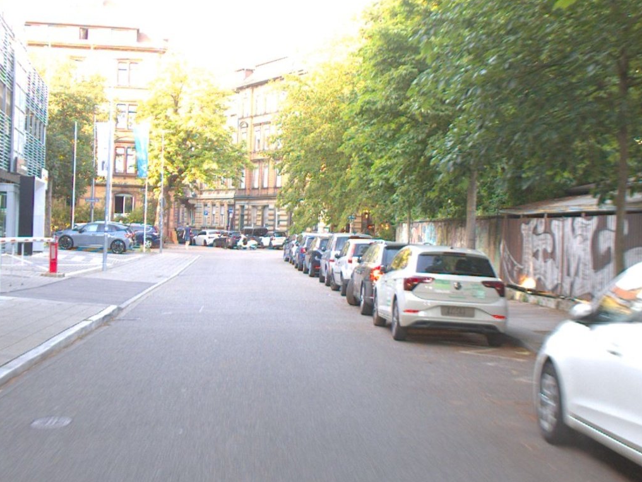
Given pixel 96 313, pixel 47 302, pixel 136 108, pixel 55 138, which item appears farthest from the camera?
pixel 136 108

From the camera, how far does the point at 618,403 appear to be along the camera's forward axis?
6.83 meters

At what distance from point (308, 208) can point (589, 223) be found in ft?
99.0

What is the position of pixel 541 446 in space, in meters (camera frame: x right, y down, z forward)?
(1.63, 1.44, 7.67)

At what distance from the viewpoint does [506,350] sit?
14542mm

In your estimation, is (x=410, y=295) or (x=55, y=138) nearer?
(x=410, y=295)

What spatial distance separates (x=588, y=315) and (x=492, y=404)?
2148 mm

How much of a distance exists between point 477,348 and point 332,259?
1687 centimetres

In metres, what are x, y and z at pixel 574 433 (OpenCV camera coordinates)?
(1.94, 1.41, 7.98)

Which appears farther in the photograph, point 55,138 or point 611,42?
point 55,138

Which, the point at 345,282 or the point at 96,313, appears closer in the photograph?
the point at 96,313

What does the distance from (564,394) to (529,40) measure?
883 cm

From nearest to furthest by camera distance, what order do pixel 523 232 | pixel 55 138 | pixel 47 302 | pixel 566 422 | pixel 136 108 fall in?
1. pixel 566 422
2. pixel 47 302
3. pixel 523 232
4. pixel 55 138
5. pixel 136 108

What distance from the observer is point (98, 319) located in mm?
16491

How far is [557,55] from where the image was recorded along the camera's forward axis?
1726 cm

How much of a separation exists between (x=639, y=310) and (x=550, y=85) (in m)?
8.61

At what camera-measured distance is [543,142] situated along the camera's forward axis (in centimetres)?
1581

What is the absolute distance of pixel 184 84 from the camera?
74239 mm

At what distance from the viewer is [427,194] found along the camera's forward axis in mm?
29551

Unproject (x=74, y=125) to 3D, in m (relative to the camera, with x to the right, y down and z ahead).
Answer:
(-15.02, -6.74, 61.39)

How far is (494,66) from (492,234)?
55.5ft

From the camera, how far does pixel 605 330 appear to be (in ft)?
23.5

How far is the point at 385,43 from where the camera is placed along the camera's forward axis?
24.8 m
